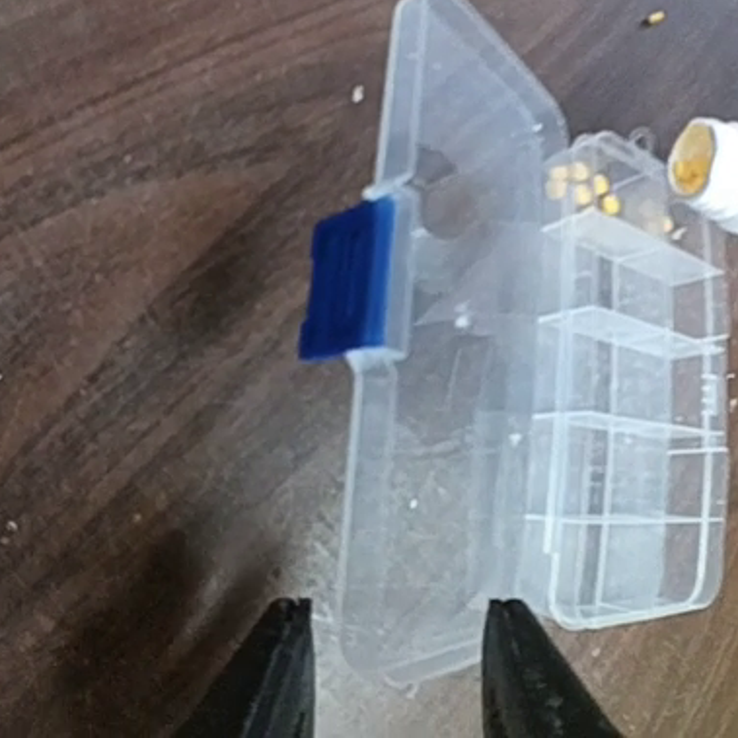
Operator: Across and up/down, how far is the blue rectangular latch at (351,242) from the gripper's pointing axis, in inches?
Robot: 0.3 inches to the left, 2.0 inches up.
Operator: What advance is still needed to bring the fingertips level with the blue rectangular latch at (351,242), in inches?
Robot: About 1.4 inches.
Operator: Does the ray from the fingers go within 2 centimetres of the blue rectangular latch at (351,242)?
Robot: nope
